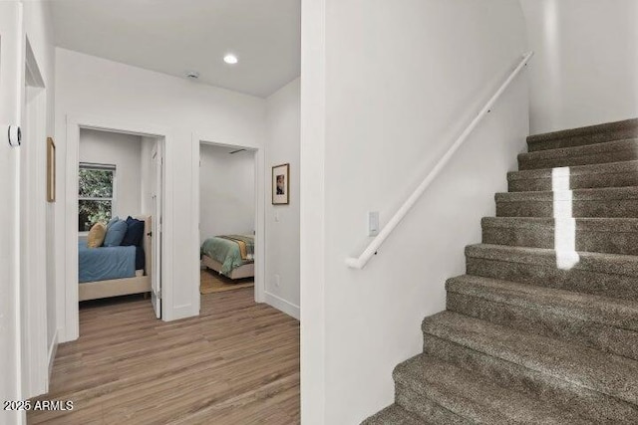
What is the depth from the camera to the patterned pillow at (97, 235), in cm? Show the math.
Edges: (100, 222), (93, 247)
True span parallel to the image plane ~ 37.7 cm
Apparent span = sqrt((100 - 93)**2 + (247 - 222)**2) = 26 px
Focal length ~ 310 px
Depth = focal length * true span / apparent span = 310 * 37.7 / 26 = 449.5 cm
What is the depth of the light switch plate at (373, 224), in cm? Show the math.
Edges: (373, 211), (373, 236)
True span parallel to the image plane ~ 12.5 cm
Apparent span = 236 - 211 = 25 px
Depth = focal length * true span / apparent span = 310 * 12.5 / 25 = 155.0 cm
